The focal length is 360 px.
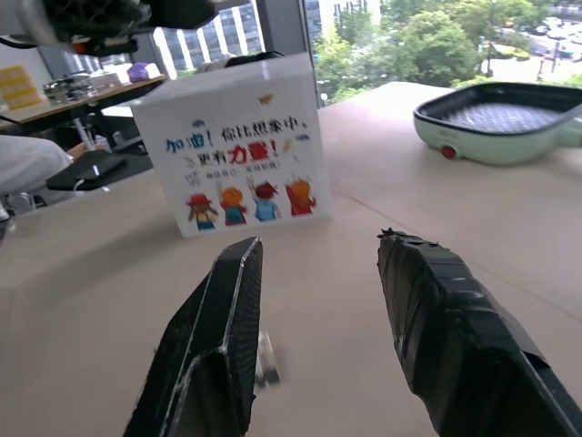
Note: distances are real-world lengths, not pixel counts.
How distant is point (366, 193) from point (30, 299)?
1.161 ft

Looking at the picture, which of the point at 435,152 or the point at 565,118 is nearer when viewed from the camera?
the point at 565,118

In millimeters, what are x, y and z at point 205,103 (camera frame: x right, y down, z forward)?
(-68, -100, 311)

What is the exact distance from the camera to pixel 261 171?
334 mm

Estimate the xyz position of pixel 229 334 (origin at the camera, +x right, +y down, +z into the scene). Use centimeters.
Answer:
(-0.9, 1.9, 6.1)

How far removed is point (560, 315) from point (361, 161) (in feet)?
0.910

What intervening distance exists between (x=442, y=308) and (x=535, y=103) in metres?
0.505

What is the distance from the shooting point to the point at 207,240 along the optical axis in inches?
14.49

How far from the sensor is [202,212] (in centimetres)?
36.2

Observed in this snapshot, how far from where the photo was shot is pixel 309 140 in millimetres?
316

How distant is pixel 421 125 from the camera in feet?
1.394

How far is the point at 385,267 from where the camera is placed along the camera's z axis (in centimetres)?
9.5

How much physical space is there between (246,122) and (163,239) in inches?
6.42

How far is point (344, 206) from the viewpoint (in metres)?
0.375

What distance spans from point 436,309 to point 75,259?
42.1 cm

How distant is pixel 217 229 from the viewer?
0.369 meters

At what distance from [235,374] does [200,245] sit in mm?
312

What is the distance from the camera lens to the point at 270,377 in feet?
0.735

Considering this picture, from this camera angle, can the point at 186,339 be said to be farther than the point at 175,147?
No

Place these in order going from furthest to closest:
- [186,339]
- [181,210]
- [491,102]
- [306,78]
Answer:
[491,102] > [181,210] > [306,78] > [186,339]

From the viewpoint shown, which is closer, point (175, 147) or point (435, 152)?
point (175, 147)

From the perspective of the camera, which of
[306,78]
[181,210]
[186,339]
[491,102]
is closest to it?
[186,339]

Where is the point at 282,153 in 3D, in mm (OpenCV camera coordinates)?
(-2, -59, 324)
